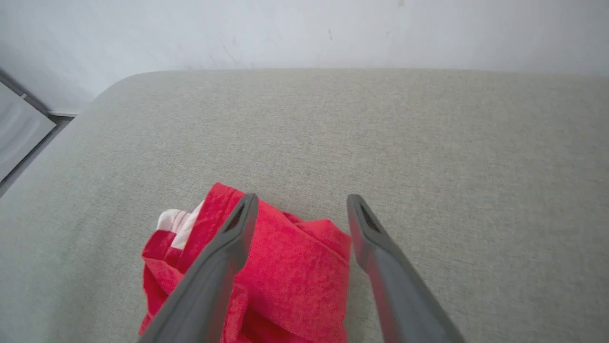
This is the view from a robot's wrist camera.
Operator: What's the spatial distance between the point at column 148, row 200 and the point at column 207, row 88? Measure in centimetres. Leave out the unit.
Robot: 22.6
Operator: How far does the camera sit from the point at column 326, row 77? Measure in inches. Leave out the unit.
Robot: 14.0
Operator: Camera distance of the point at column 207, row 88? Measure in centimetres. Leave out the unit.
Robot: 40.8
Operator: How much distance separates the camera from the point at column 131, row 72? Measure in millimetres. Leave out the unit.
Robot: 748
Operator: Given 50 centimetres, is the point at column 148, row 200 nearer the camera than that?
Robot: Yes
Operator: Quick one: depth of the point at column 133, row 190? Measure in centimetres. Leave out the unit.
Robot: 28.4
